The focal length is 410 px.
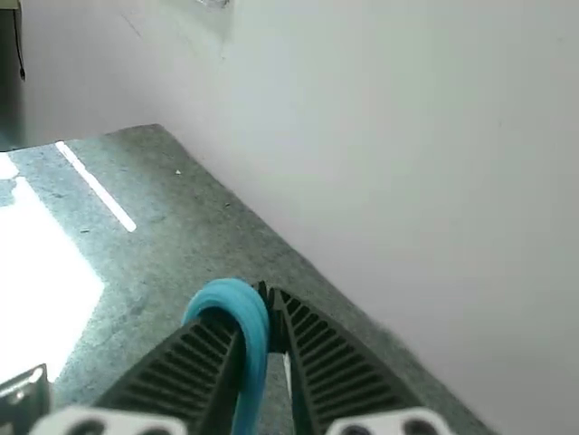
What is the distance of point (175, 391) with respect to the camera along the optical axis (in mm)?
85

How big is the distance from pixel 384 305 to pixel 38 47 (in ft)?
3.130

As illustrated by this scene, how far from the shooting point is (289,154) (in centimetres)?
53.6

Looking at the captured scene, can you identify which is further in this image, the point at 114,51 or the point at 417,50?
the point at 114,51

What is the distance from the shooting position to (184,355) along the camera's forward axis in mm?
96

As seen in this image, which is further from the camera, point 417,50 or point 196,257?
point 196,257

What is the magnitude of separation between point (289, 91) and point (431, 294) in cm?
29.4

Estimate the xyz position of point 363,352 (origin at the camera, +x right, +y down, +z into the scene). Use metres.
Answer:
(0.015, 0.032, 0.096)

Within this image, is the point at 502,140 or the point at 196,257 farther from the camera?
the point at 196,257

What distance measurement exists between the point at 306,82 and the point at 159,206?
0.256 metres

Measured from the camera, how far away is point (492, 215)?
389 millimetres

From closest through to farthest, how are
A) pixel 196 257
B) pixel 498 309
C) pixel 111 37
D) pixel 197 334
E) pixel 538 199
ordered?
1. pixel 197 334
2. pixel 538 199
3. pixel 498 309
4. pixel 196 257
5. pixel 111 37

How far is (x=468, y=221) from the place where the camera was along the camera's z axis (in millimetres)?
406

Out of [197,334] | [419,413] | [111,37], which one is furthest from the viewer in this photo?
[111,37]

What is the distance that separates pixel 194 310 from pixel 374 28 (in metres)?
0.377

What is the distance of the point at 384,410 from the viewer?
0.262ft

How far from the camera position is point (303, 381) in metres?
0.089

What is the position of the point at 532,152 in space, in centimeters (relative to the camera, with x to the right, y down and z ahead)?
(19.8, -5.6, 35.0)

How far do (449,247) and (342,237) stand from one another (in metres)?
0.137

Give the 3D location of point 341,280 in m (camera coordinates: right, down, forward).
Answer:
(0.055, 0.083, 0.542)

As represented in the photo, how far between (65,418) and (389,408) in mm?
59

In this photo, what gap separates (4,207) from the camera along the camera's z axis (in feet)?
1.580

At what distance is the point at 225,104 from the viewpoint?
58.6 cm
